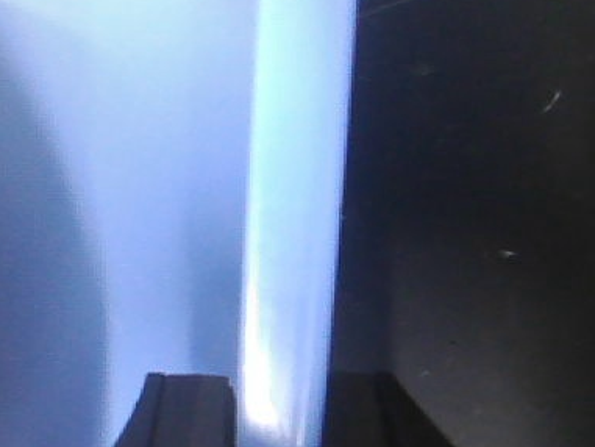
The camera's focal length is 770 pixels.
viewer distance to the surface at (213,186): 14.6 centimetres
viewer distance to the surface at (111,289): 15.1 centimetres
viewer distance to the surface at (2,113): 14.9 centimetres
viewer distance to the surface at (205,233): 14.8 centimetres
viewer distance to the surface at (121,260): 15.0 centimetres
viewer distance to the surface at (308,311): 8.8 centimetres
